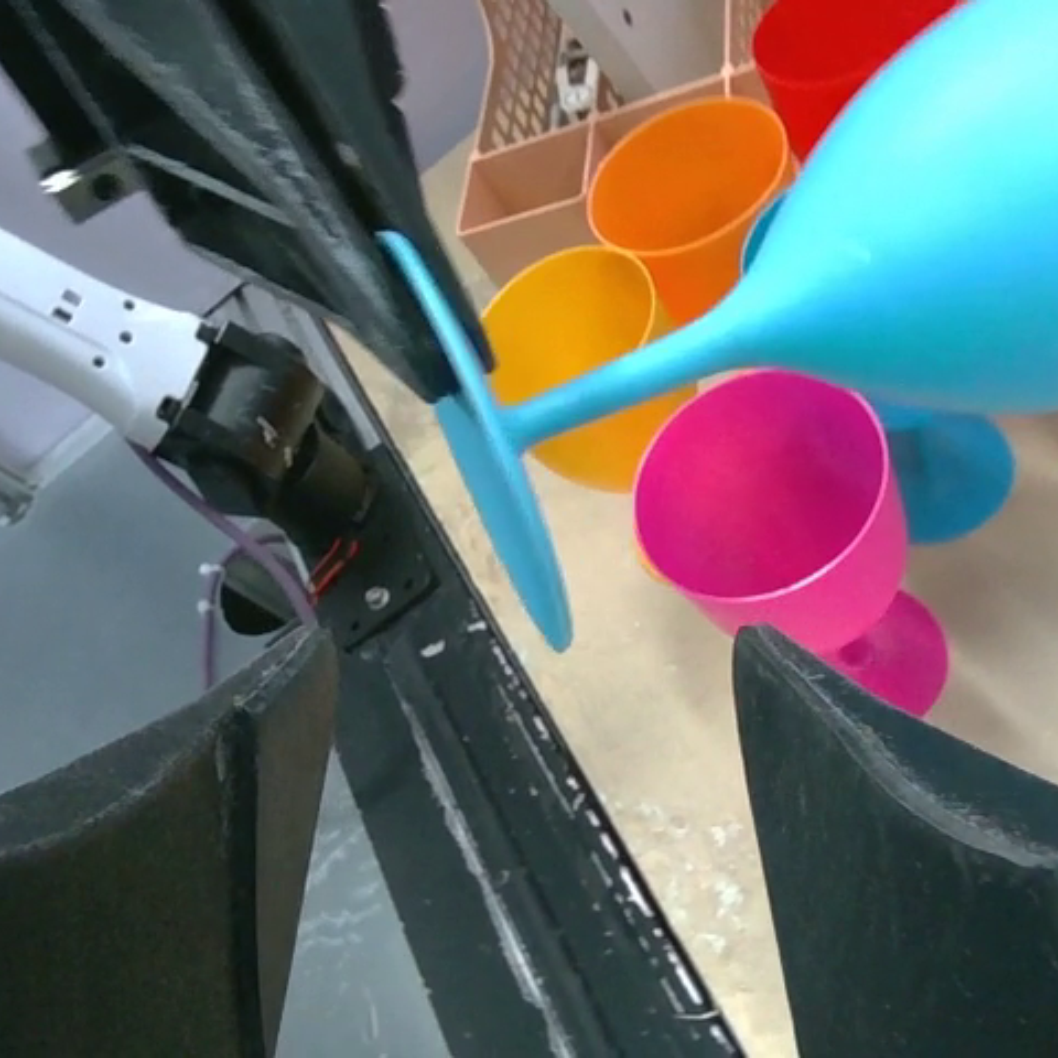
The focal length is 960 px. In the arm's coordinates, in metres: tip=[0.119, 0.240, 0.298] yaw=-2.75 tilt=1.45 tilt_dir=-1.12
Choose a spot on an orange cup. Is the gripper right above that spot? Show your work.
Orange cup: at (693, 175)
Spot straight below the gripper: (891, 924)
Offset right in the picture ≈ -0.005 m
Offset up in the picture ≈ 0.289 m
Picture right, in the arm's axes = (cos(yaw), sin(yaw)) = (cos(-2.75), sin(-2.75)) = (-0.924, -0.382)
Picture up, in the arm's axes = (-sin(yaw), cos(yaw)) = (0.382, -0.924)
Move = offset right × picture right + offset up × picture up = -0.005 × (-0.924, -0.382) + 0.289 × (0.382, -0.924) = (0.115, -0.265) m
New position = tip + move = (0.119, 0.240) + (0.115, -0.265) = (0.234, -0.025) m
Length of the move = √(0.115² + (-0.265)²) = 0.289 m
Lined up (within 0.02 m)? 0.289 ≥ 0.02, so no
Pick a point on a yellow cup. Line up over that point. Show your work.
Yellow cup: at (576, 309)
Spot straight below the gripper: (891, 924)
Offset right in the picture ≈ -0.060 m
Offset up in the picture ≈ 0.227 m
Picture right, in the arm's axes = (cos(yaw), sin(yaw)) = (cos(-2.75), sin(-2.75)) = (-0.924, -0.382)
Picture up, in the arm's axes = (-sin(yaw), cos(yaw)) = (0.382, -0.924)
Move = offset right × picture right + offset up × picture up = -0.060 × (-0.924, -0.382) + 0.227 × (0.382, -0.924) = (0.142, -0.187) m
New position = tip + move = (0.119, 0.240) + (0.142, -0.187) = (0.261, 0.053) m
Length of the move = √(0.142² + (-0.187)²) = 0.235 m
Already lined up (within 0.02 m)? 0.235 ≥ 0.02, so no
